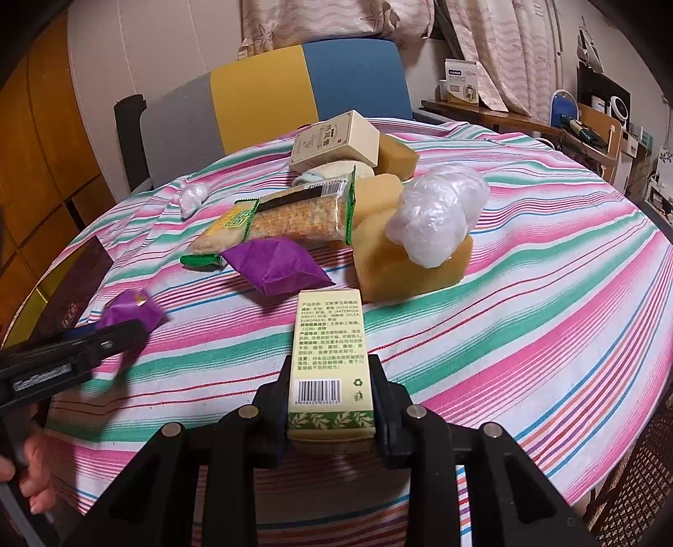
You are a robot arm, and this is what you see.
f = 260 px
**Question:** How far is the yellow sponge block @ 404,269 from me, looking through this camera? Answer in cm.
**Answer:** 13.9 centimetres

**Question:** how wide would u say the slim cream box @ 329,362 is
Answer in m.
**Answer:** 0.030 metres

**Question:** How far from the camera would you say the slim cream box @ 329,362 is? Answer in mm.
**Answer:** 96 millimetres

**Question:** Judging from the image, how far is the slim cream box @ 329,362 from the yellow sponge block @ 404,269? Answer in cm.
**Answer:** 7.1 centimetres

